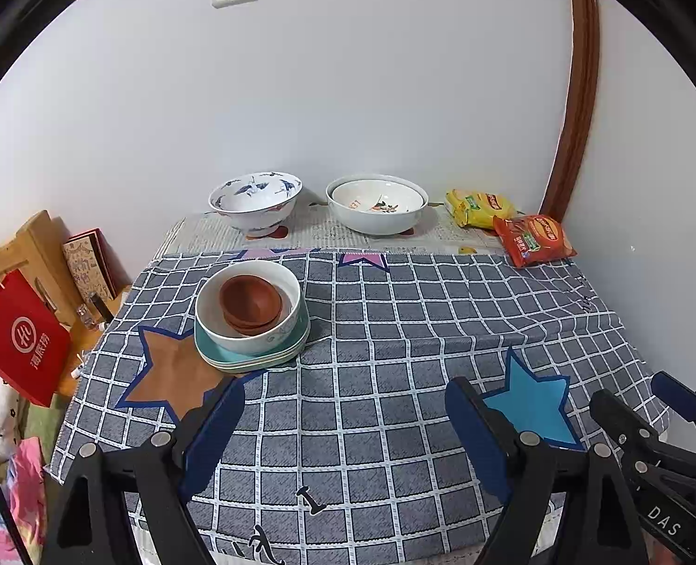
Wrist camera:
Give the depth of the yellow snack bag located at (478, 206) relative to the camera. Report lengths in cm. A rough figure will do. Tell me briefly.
The distance between the lens and the yellow snack bag located at (478, 206) is 56 cm.
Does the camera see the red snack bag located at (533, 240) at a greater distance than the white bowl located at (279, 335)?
Yep
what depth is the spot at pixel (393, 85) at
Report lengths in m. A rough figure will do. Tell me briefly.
In this image, the depth of the spot at pixel (393, 85) is roughly 0.49 m.
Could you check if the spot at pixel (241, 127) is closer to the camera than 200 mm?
Nope
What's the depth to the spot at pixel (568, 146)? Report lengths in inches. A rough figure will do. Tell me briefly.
The depth of the spot at pixel (568, 146) is 21 in.
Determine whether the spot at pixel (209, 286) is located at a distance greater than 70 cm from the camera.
Nope
